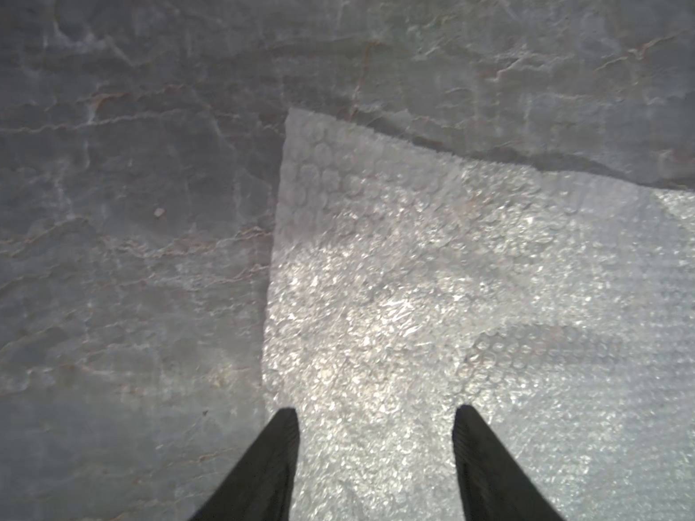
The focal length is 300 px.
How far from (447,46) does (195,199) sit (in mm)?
157

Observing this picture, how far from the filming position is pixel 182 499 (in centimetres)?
18.8

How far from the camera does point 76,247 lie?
0.157 m

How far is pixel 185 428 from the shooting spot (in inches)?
7.10

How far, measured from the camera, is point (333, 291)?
0.582 feet

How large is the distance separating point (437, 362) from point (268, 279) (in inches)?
4.67

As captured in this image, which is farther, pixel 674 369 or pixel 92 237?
pixel 674 369

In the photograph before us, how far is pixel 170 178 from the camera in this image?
0.156 metres

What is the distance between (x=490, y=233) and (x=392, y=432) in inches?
5.43

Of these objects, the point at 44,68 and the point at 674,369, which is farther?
the point at 674,369

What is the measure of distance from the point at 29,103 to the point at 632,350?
392 mm

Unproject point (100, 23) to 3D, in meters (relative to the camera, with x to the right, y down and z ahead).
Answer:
(-0.111, -0.101, 0.142)

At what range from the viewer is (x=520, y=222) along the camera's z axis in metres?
0.185

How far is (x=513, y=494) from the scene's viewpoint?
6.0cm

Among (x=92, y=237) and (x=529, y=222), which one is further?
(x=529, y=222)

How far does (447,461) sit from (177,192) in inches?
9.23

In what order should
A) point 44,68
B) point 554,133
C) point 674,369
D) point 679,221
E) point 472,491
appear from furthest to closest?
point 674,369, point 679,221, point 554,133, point 44,68, point 472,491

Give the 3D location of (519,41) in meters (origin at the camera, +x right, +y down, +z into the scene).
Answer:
(0.101, -0.120, 0.166)

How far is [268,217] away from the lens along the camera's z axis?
0.166 metres

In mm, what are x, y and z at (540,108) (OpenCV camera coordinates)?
(120, -88, 174)

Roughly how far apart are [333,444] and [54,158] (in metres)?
0.206

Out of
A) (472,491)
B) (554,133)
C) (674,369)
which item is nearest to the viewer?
(472,491)

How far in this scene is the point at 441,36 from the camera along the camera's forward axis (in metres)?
0.160
